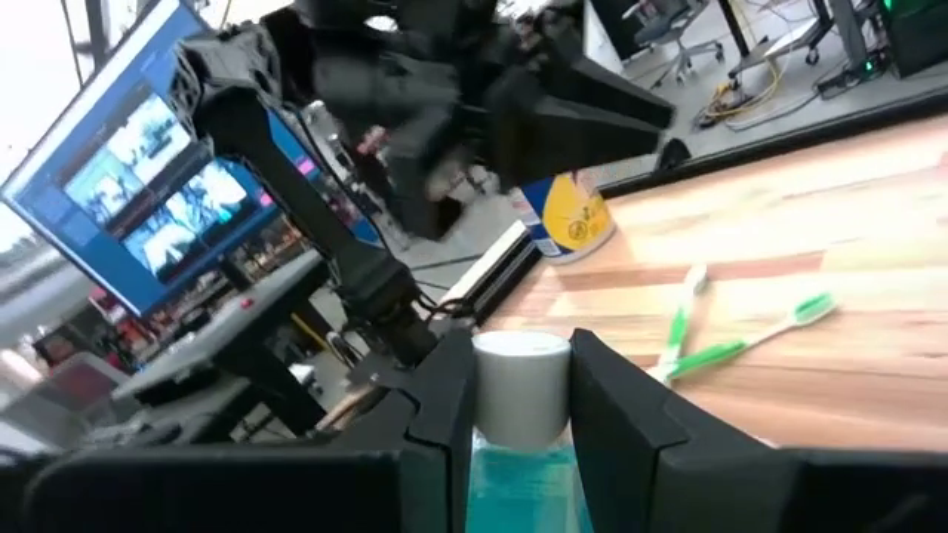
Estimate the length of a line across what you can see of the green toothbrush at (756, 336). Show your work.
Real size ≈ 12.1 cm
Edges: (670, 377), (832, 301)
Size in pixels = √((832 − 670)² + (377 − 301)²) = 179 px
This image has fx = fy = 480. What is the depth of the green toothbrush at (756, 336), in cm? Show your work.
Distance from the camera = focal length × real size / size in pixels = 480 × 12.1 / 179 = 32.4 cm
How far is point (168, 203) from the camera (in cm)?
105.5
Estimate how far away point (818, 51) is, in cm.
320.1
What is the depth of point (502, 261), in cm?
74.3
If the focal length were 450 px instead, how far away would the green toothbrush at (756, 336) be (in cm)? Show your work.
Distance from the camera = focal length × real size / size in pixels = 450 × 12.1 / 179 = 30.4 cm
